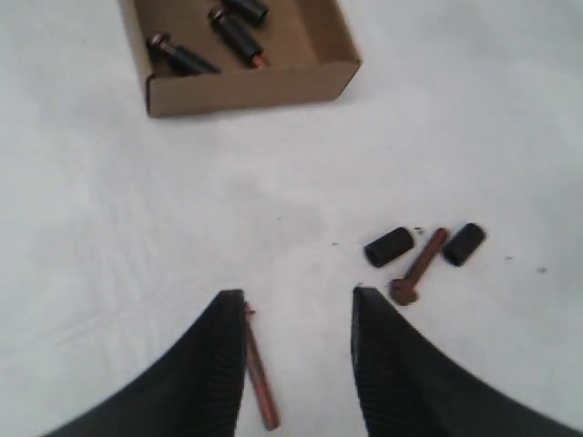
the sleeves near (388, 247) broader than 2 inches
No

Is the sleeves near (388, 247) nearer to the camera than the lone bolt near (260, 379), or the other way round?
The lone bolt

